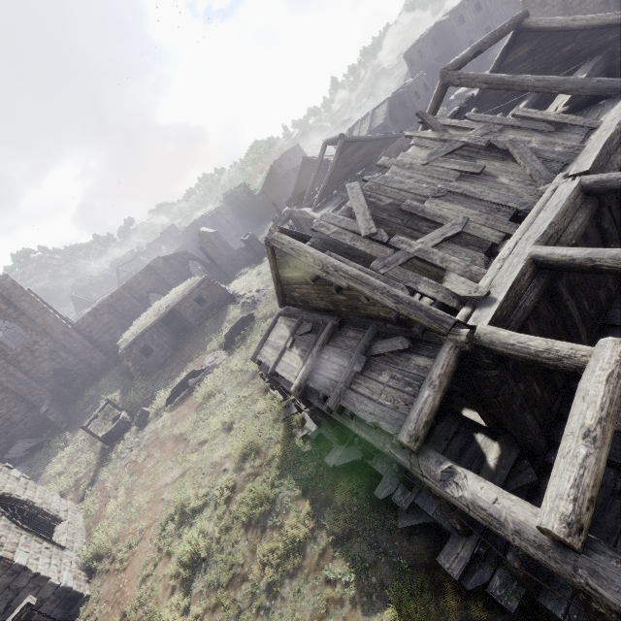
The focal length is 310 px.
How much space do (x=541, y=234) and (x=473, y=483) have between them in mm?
5070

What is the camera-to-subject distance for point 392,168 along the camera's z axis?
30.7ft

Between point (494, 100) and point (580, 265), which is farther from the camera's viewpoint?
point (494, 100)

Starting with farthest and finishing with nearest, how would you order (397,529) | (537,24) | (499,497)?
(537,24)
(397,529)
(499,497)

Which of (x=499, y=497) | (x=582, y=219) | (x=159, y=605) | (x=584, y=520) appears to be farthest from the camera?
(x=159, y=605)

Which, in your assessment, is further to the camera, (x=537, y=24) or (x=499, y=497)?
(x=537, y=24)

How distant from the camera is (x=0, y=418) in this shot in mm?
24531

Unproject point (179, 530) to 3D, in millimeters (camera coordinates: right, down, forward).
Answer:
(-4724, 7897, 11156)

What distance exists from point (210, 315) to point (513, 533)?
78.1 feet

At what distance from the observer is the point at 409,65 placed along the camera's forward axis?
4184 cm

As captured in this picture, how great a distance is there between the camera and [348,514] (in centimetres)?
825

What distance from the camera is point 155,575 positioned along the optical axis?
10023 mm

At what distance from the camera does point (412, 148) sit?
9.62m

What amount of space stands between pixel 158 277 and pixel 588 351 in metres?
33.5

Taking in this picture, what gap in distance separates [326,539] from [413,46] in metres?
51.8

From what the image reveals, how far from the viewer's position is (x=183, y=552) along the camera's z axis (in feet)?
31.8

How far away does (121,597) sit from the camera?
33.2 ft

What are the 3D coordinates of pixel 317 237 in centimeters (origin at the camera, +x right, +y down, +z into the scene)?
(20, -201, 854)

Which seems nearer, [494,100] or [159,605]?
[159,605]

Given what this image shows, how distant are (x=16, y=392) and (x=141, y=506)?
19967mm

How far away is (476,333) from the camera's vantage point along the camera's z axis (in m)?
5.66

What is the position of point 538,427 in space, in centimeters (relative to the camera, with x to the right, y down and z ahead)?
(455, 234, 621)

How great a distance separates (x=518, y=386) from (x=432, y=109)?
11.4 m
